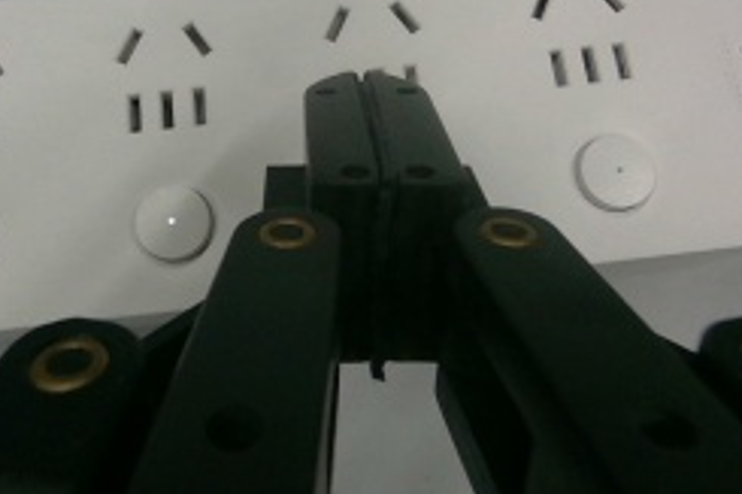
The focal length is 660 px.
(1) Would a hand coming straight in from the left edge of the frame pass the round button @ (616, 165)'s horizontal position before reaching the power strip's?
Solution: no
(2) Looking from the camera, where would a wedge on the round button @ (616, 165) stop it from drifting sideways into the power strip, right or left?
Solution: left
